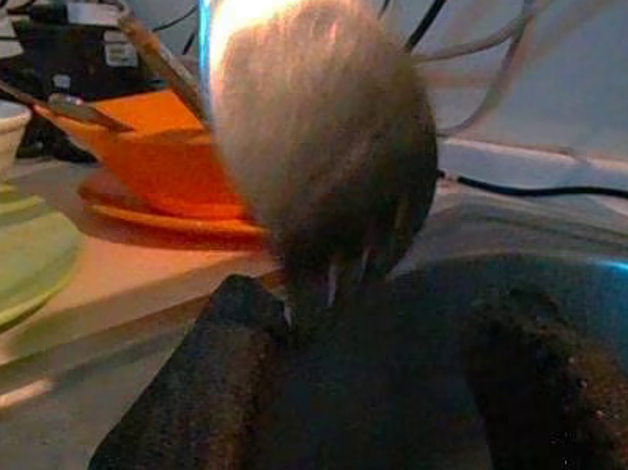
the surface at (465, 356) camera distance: 9.6 cm
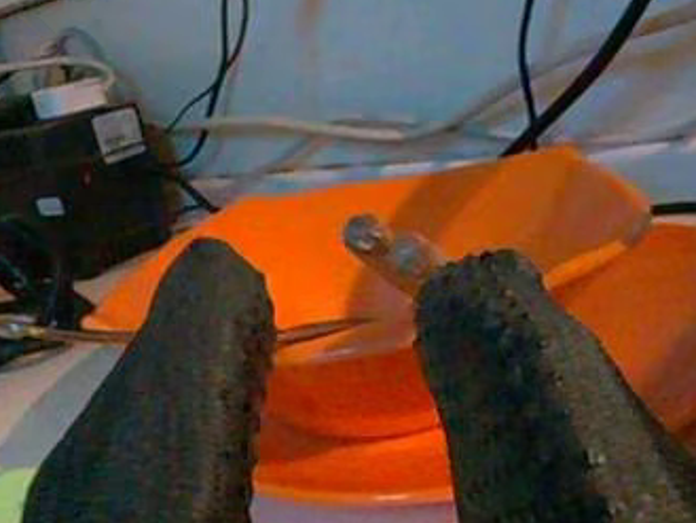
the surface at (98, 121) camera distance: 56.9 cm
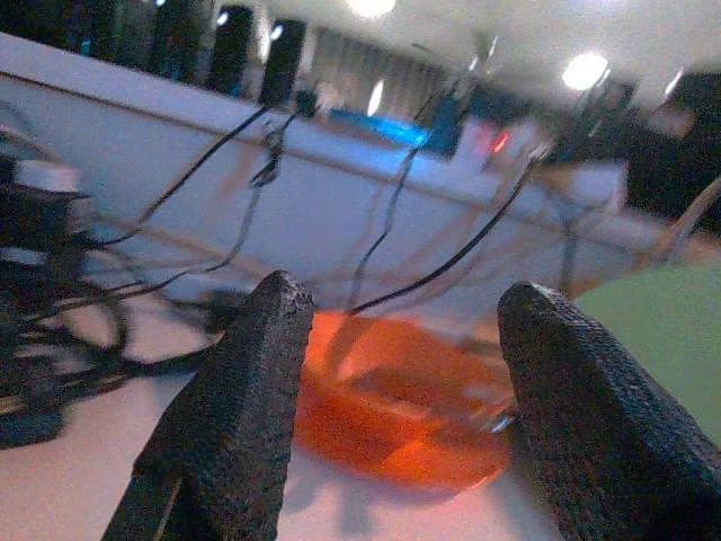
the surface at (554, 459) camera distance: 7.6 cm
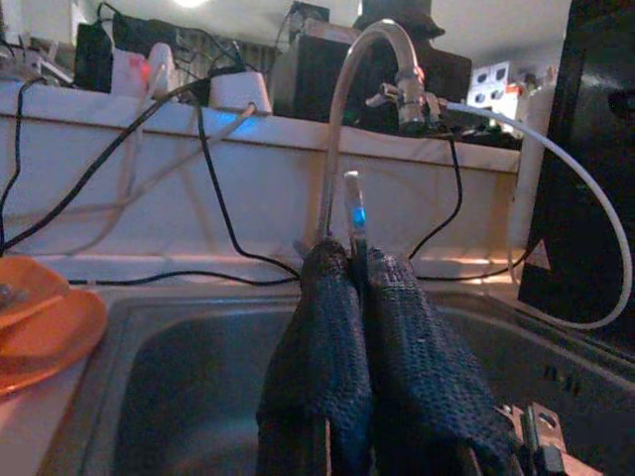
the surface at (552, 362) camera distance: 47.1 cm
